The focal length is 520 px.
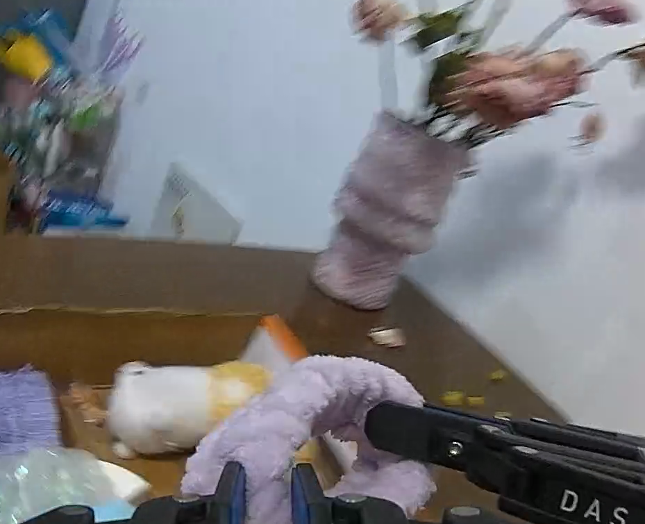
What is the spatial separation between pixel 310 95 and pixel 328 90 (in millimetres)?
55

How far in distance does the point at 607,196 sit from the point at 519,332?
0.242m

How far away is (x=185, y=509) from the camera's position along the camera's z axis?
0.285ft

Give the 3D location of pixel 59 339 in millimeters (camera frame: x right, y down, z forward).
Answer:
(-169, 46, 302)

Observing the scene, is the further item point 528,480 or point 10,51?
point 10,51

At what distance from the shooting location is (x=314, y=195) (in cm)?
108.0

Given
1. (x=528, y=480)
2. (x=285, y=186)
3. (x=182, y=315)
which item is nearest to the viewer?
(x=528, y=480)

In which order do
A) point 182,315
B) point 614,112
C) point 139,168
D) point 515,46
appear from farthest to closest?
point 139,168 → point 515,46 → point 614,112 → point 182,315

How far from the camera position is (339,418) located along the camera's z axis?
0.193 m

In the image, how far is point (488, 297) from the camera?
77.6cm

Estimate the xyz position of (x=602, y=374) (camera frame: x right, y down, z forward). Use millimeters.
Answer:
(392, 138, 632)

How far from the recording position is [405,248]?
637mm

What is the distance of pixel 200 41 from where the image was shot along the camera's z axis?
4.841 ft

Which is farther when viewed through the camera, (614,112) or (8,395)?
(614,112)

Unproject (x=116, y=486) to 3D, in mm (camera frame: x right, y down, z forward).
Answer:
(-113, 121, 248)

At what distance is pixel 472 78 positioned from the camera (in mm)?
430

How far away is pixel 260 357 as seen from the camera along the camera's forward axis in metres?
0.391

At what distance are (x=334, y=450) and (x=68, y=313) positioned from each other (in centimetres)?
19.3

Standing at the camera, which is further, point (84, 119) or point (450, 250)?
point (84, 119)

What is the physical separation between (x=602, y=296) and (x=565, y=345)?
0.091m

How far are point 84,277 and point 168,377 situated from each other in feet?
0.694

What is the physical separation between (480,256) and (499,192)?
0.105m

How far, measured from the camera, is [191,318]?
35.6 centimetres
